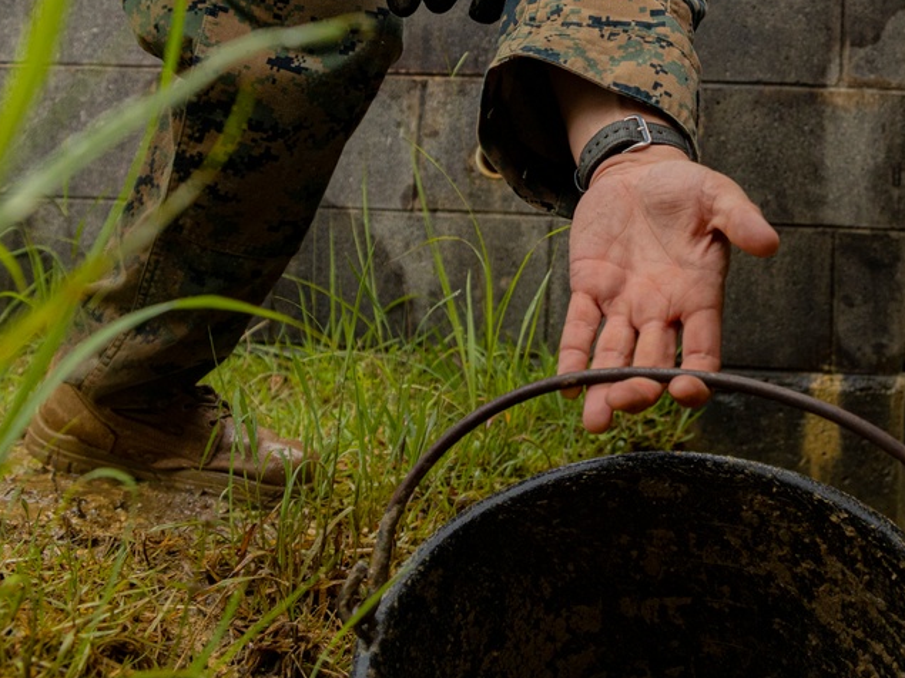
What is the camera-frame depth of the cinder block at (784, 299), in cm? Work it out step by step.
Edges: (780, 229), (779, 370)
True size parallel to the image plane: about 33.6 cm
Apparent size = sqrt((780 - 779)^2 + (370 - 229)^2) = 141 px
Focal length: about 1280 px
Distance = focal length * true size / apparent size = 1280 * 33.6 / 141 = 305.0 cm
